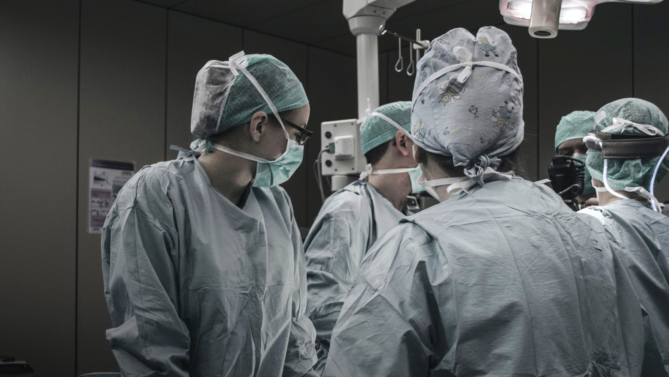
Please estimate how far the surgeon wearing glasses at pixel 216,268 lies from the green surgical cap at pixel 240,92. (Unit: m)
Around 0.36 meters
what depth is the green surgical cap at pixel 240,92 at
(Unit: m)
Around 1.73 meters
